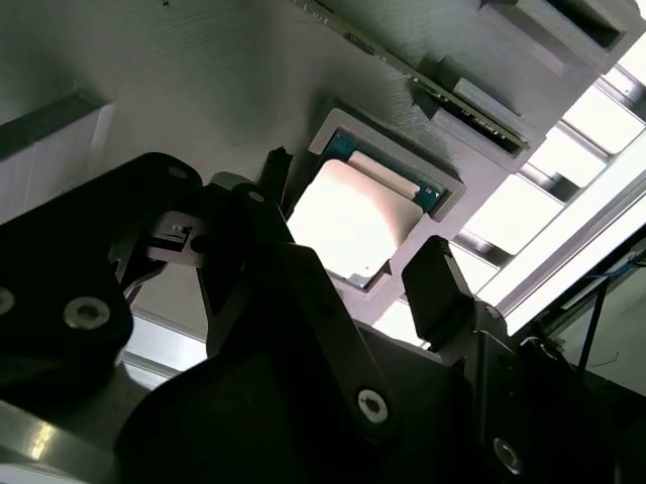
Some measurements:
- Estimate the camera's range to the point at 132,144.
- ~15.1 cm.
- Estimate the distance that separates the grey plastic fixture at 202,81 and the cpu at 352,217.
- ~7.1 cm.
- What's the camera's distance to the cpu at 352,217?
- ~14.9 cm.
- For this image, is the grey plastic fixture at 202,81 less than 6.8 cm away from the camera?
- No.
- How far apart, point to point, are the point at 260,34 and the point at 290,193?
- ~5.7 cm.
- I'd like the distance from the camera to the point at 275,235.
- ~10.0 cm.
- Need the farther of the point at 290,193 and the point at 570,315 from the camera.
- The point at 570,315.
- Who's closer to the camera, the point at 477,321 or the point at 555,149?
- The point at 477,321.
